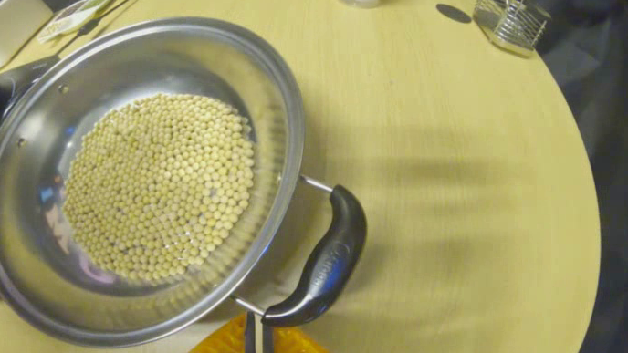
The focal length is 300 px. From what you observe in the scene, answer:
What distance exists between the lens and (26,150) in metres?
0.174

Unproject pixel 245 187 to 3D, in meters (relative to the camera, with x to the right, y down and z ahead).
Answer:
(-0.049, 0.009, 0.208)

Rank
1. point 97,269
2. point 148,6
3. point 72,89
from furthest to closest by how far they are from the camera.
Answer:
point 148,6
point 72,89
point 97,269

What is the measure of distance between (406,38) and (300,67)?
0.143 m

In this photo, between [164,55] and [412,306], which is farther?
[164,55]

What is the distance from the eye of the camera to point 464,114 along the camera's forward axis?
9.97 inches

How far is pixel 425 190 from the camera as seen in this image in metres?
0.218

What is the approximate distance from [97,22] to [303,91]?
0.375 metres

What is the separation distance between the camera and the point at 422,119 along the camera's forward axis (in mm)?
248

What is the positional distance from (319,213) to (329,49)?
0.202m

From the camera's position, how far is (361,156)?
230 millimetres

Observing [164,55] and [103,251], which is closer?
[103,251]

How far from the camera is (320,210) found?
210 millimetres

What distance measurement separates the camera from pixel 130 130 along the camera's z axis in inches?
8.65

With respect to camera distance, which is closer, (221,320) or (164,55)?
(221,320)

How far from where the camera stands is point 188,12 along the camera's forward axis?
13.19 inches

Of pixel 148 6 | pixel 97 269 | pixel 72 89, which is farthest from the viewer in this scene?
pixel 148 6

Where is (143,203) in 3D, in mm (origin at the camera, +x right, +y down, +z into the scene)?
(-132, 23, 199)

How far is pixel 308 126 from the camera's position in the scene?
9.66 inches

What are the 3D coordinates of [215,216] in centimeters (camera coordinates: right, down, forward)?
(-7.0, 3.2, 19.9)

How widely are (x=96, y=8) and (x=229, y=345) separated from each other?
0.610 metres

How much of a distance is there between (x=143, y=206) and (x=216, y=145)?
8.0cm

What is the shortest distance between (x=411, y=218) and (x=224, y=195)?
139mm
